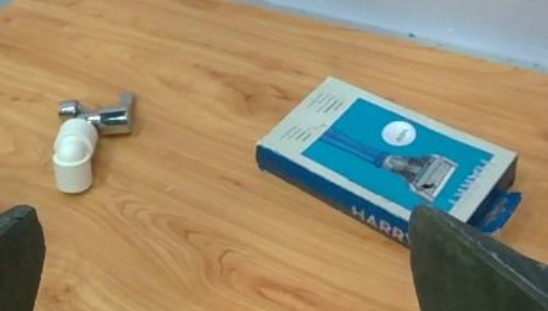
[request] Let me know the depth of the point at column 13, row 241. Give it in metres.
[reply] 0.127m
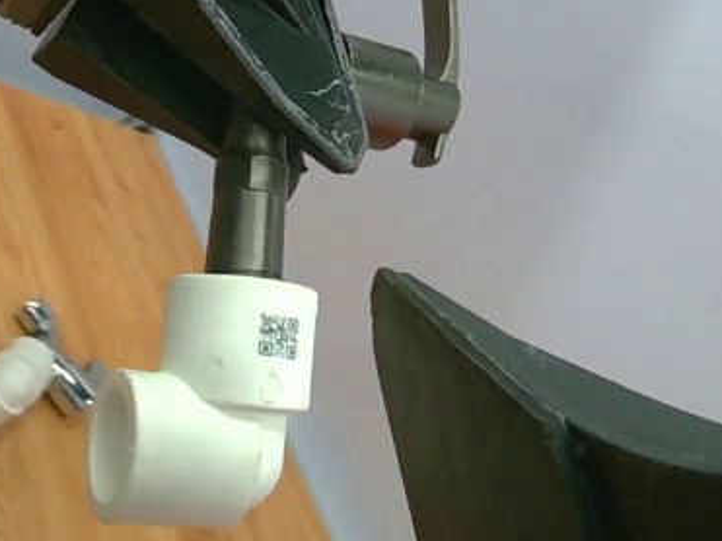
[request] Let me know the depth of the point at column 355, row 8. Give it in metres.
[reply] 0.829m
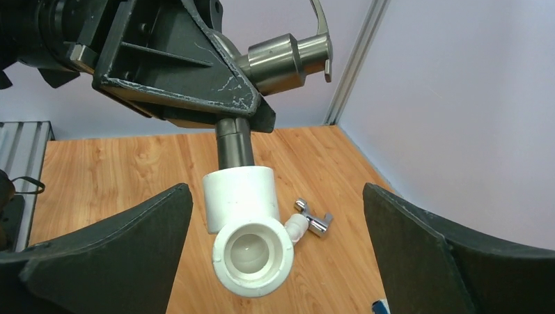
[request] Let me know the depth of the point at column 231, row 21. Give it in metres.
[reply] 0.635m
